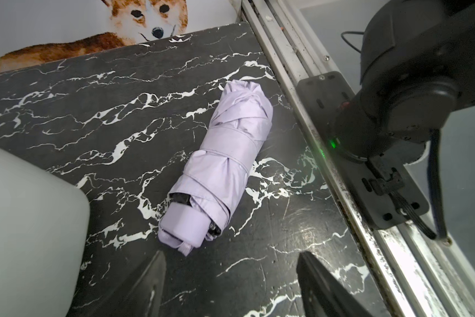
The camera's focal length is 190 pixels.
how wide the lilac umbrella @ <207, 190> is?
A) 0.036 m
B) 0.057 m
B) 0.057 m
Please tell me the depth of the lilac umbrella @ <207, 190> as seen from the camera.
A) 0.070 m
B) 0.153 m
B) 0.153 m
